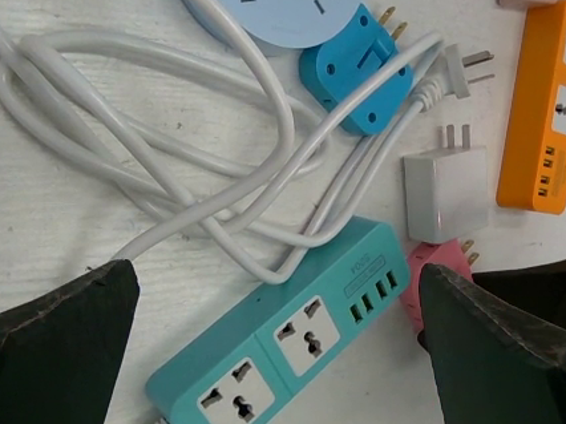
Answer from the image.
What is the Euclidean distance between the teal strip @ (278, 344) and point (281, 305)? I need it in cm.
2 centimetres
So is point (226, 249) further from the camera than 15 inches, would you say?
no
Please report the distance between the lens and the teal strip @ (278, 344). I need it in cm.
27 centimetres
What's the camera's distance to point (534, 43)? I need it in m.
0.39 metres
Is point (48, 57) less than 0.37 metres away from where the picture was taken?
yes
